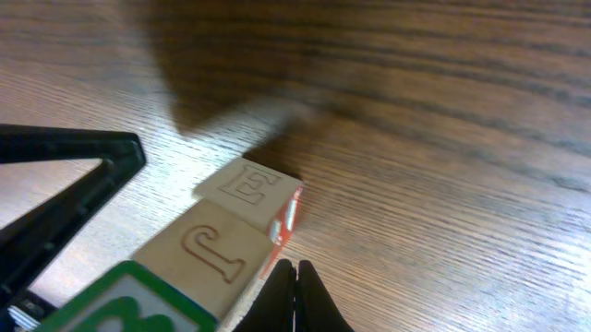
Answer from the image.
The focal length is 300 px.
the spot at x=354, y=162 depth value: 11 centimeters.
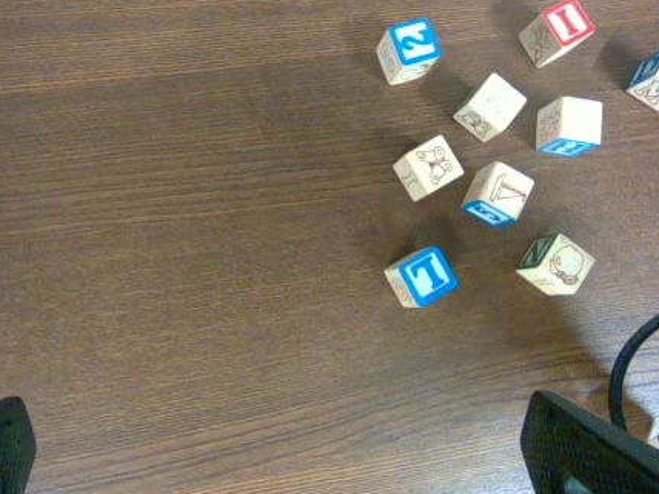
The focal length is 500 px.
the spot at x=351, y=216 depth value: 35 centimeters.
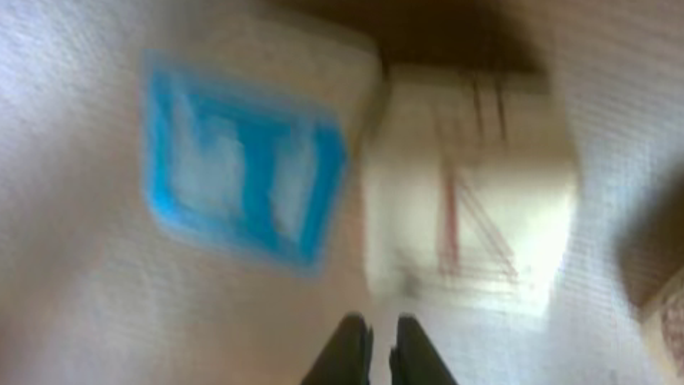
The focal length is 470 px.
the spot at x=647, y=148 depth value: 8 centimeters.
